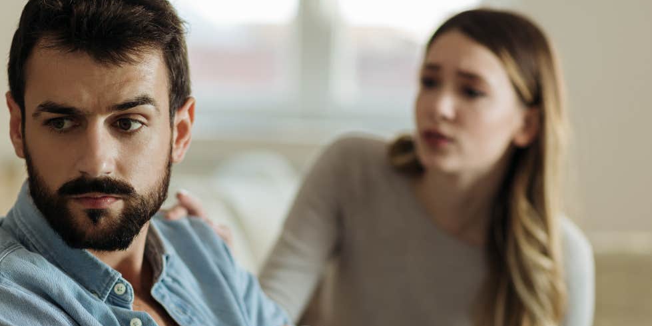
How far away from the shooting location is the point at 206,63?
136 inches

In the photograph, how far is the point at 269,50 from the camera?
3.41 m

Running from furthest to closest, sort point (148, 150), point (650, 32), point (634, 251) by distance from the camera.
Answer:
point (650, 32), point (634, 251), point (148, 150)

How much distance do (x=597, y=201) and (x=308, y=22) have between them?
4.25 feet

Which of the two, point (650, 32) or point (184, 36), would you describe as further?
point (650, 32)

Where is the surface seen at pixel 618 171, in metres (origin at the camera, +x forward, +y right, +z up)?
(2.96, 1.04, -0.03)

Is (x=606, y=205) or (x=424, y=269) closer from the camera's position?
(x=424, y=269)

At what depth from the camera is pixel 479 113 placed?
1.62 metres

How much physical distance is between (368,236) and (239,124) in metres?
1.67

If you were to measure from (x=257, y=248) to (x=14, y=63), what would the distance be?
1185mm

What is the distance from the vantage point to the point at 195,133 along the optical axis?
3149 mm

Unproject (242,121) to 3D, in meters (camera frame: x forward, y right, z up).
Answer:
(3.37, -0.34, 0.17)

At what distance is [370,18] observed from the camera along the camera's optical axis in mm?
3350

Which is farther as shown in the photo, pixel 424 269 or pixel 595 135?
pixel 595 135

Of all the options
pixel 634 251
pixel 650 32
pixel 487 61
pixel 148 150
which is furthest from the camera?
pixel 650 32

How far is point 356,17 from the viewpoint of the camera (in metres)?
3.34

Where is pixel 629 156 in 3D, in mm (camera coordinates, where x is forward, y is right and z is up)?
(2952, 1076, 24)

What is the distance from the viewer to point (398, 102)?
3394 millimetres

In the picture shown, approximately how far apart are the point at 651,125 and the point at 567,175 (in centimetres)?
121

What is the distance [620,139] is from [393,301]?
1558 millimetres

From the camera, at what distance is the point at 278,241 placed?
1670mm

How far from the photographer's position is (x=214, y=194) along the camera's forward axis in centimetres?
205

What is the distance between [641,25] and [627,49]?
0.09 m
